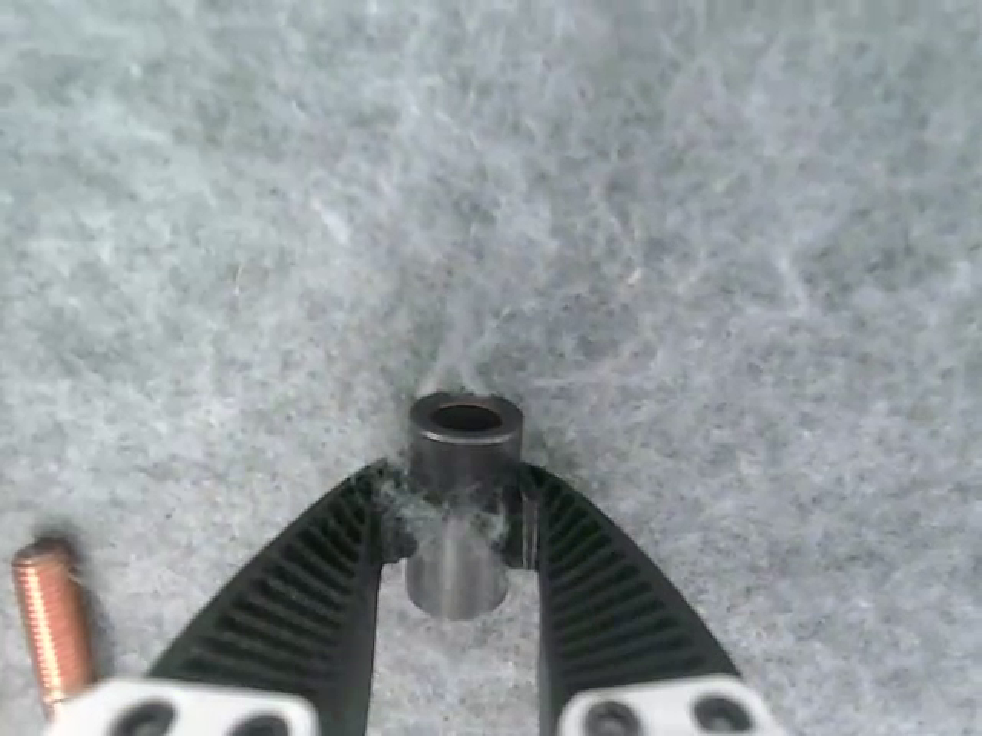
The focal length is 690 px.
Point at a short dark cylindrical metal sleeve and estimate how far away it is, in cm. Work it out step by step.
Location: (465, 437)
Opposite edges: (458, 619), (467, 394)
Apparent size = √((467 - 458)² + (619 - 394)²) = 225 px
Real size ≈ 3.5 cm
Distance = focal length · real size / apparent size = 690 · 3.5 / 225 = 10.7 cm
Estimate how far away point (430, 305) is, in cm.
11.0
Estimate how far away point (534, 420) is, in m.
0.116
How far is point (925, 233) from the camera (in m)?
0.104
